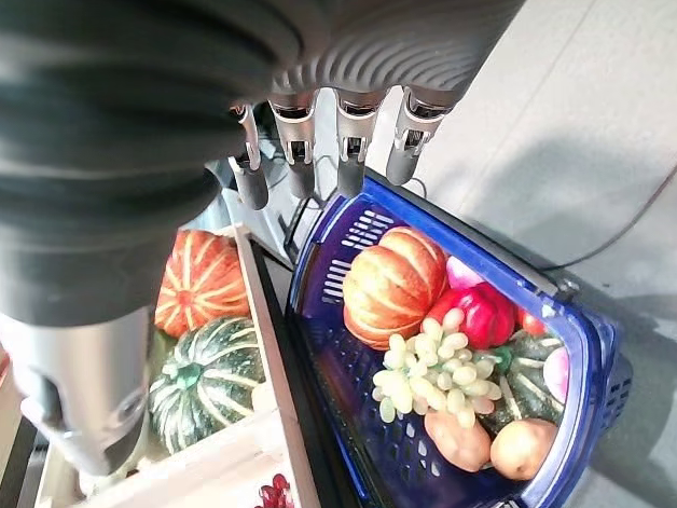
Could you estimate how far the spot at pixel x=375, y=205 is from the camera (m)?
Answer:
0.589 meters
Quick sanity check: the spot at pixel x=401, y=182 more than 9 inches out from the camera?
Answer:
No
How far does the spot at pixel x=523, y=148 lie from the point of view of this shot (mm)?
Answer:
723 millimeters
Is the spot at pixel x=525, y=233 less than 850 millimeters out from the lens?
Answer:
Yes
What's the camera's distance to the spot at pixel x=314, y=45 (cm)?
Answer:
6.9 centimeters
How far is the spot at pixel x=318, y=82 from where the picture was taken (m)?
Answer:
0.096 meters
